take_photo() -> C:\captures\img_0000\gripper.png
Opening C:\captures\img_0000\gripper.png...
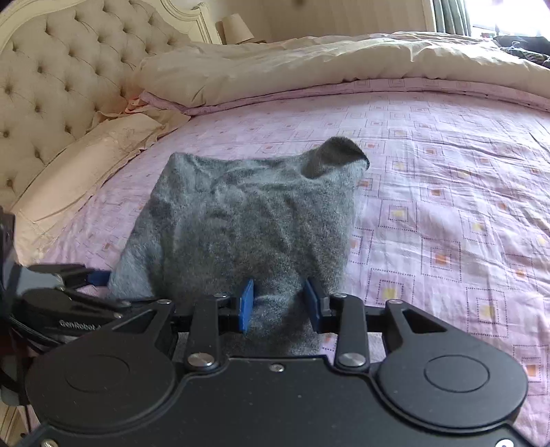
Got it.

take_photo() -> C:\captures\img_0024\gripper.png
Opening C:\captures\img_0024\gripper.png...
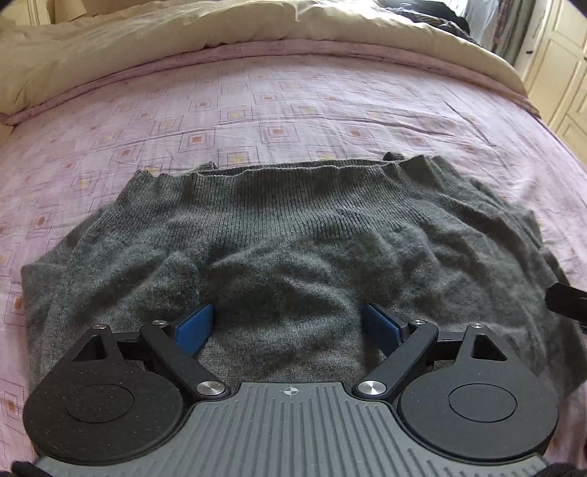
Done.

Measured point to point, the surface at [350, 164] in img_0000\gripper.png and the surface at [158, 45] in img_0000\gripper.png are 139cm apart.
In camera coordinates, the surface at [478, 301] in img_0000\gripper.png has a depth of 14cm.
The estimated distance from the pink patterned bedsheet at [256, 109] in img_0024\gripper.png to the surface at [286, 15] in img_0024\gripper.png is 31cm.
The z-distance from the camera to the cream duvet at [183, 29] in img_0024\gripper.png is 35cm.
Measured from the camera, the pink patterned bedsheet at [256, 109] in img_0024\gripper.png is 29cm away.
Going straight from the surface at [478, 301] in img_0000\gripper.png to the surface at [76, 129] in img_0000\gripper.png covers 123cm.
